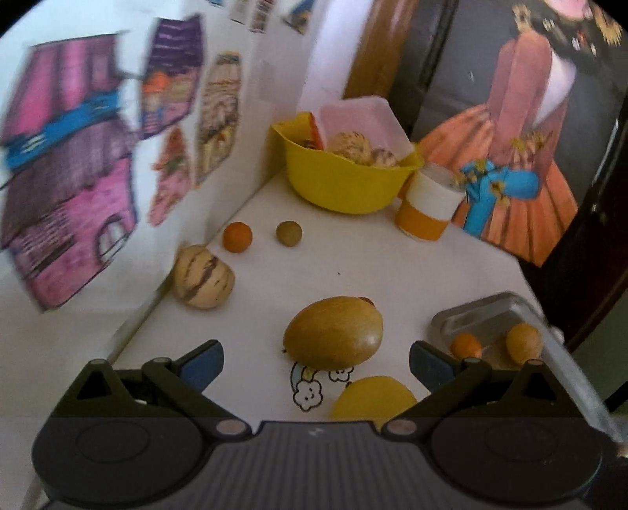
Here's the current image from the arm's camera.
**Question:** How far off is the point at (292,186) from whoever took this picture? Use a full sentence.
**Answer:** The camera's distance to the point at (292,186) comes out to 399 mm.

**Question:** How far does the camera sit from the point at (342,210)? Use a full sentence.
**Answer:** Measured from the camera, the point at (342,210) is 385 mm away.

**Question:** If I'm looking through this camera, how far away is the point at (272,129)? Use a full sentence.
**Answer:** From the lens, the point at (272,129) is about 355 mm away.

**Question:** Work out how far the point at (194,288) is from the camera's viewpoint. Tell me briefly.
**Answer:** The point at (194,288) is at a depth of 193 mm.

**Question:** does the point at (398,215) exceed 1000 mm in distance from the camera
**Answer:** Nope.

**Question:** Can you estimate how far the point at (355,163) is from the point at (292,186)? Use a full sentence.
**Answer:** The real-world distance between the point at (292,186) and the point at (355,163) is approximately 116 mm.

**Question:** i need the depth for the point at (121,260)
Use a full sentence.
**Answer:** The distance from the camera to the point at (121,260) is 131 mm.

